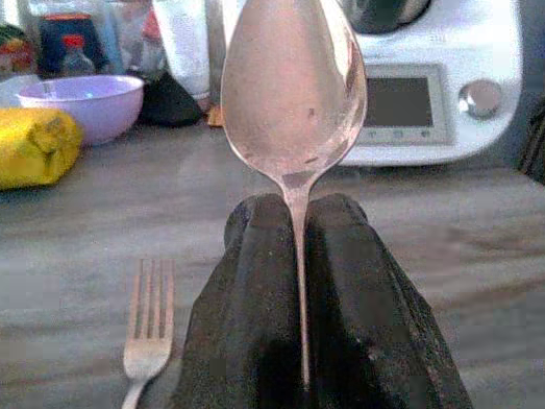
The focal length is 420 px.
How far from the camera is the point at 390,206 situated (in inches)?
13.62

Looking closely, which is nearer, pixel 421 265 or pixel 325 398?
pixel 325 398

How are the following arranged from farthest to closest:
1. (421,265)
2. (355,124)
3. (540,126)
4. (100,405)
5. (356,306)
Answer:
(540,126) > (421,265) > (100,405) > (355,124) > (356,306)

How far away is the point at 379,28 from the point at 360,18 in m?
0.022

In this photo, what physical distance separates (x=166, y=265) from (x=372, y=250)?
0.216m

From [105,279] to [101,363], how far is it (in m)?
0.069

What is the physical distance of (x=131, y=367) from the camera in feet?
0.632

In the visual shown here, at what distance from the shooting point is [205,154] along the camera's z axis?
0.450 m

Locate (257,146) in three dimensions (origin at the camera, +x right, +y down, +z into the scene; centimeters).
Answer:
(-0.4, -1.6, 11.9)

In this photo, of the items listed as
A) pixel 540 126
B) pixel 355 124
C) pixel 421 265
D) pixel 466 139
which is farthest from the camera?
pixel 540 126

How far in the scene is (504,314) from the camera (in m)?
0.232

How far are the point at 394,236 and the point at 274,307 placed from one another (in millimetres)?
258

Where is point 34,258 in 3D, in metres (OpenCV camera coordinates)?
(-0.159, 0.036, 0.274)

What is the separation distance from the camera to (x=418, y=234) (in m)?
0.308

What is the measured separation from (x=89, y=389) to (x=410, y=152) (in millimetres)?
311

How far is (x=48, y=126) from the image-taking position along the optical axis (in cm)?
35.8

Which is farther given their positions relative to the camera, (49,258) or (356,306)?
(49,258)

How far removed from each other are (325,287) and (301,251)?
2.3cm

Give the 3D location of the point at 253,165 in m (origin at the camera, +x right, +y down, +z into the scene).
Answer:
(-0.005, -0.011, 0.118)

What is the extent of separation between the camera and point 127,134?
0.513 m

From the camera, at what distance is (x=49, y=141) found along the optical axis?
34.7 centimetres

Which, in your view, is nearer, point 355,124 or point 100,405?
point 355,124

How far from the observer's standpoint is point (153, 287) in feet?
0.812
